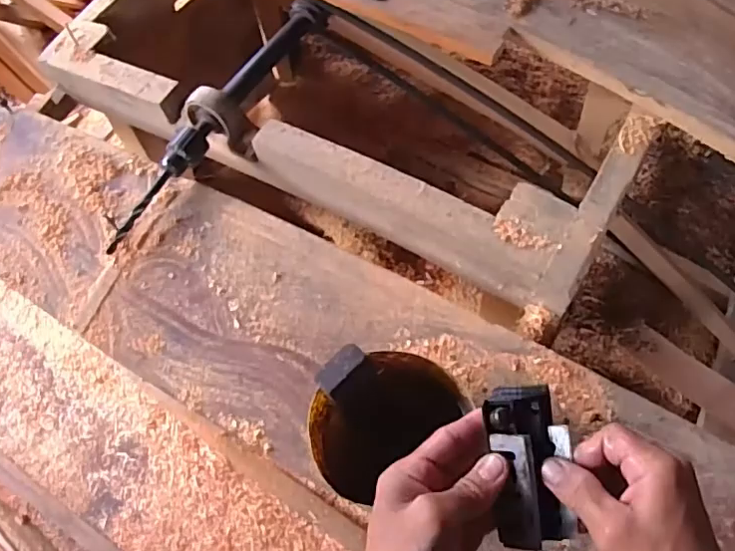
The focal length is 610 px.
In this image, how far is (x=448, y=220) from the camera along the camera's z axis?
79.3 cm

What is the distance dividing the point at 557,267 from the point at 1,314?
1.759 meters

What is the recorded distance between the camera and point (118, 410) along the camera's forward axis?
61.80 inches

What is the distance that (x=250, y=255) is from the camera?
857 millimetres

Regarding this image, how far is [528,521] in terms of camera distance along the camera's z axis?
0.356 meters

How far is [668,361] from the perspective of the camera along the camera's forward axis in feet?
4.239

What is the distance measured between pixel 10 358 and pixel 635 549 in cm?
190.1

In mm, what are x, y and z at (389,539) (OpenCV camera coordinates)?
(10, 151, 330)

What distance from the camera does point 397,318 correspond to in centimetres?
79.2

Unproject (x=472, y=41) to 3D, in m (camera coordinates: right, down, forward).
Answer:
(0.140, -0.346, 0.839)

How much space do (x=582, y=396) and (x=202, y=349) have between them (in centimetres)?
50.4

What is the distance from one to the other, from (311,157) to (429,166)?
34.03 inches

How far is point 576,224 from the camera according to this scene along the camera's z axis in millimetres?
783

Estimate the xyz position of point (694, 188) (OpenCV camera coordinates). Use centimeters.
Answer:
(95.9, -29.0, 163.6)

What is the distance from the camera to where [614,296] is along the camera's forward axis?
1.471 m

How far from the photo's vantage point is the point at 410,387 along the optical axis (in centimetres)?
65.4

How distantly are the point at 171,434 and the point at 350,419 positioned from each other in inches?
39.11
